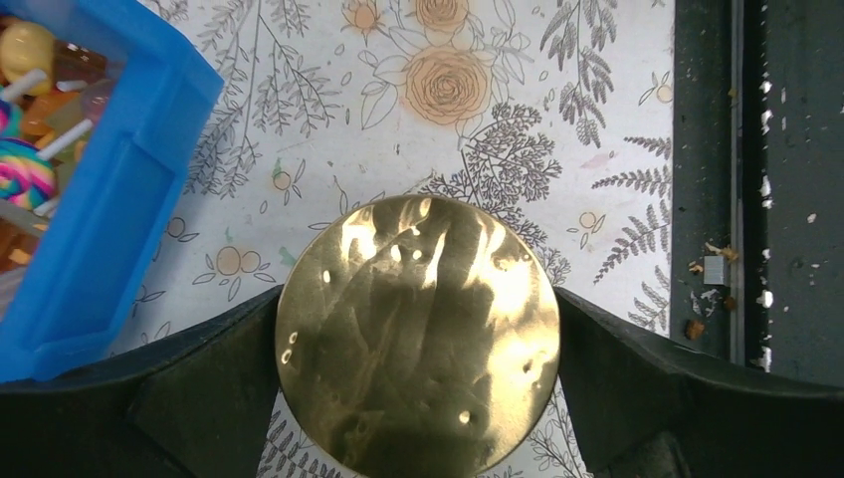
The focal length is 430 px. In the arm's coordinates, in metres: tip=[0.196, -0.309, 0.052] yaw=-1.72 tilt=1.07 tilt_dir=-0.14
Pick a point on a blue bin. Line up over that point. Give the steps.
Blue bin: at (69, 308)
Spot straight below the gripper: (417, 297)
Gap right in the image ≈ -0.116 m
Gap up in the image ≈ -0.004 m
Image right, in the arm's axes = (cos(yaw), sin(yaw)) = (cos(-1.72), sin(-1.72)) = (-0.149, -0.989)
Image up, in the arm's axes = (-sin(yaw), cos(yaw)) = (0.989, -0.149)
Move = gap right · image right + gap up · image up = -0.116 · (-0.149, -0.989) + (-0.004) · (0.989, -0.149) = (0.013, 0.115) m
Goal = tip + move = (0.196, -0.309) + (0.013, 0.115) = (0.209, -0.194) m
Distance to move = √(0.013² + 0.115²) = 0.116 m
Already lined up (within 0.02 m)? 0.116 ≥ 0.02, so no
